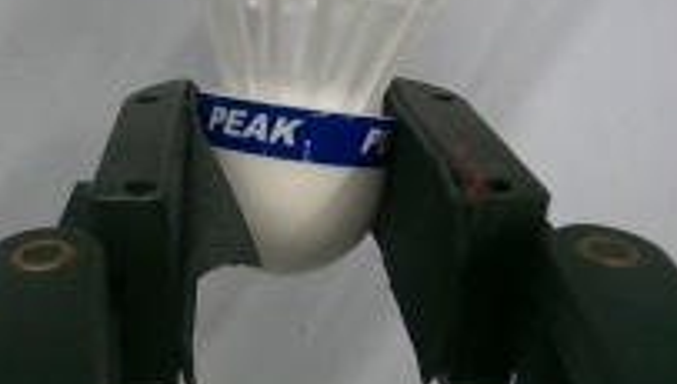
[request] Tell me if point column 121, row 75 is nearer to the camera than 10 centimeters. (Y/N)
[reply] N.
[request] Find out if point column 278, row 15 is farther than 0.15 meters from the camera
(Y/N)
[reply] N.
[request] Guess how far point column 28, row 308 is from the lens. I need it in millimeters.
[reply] 66 millimeters.
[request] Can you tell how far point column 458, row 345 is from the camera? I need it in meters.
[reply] 0.086 meters.
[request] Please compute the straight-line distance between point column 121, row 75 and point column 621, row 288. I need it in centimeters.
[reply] 10.1 centimeters.
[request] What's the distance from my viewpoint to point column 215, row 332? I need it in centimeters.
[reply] 13.8 centimeters.
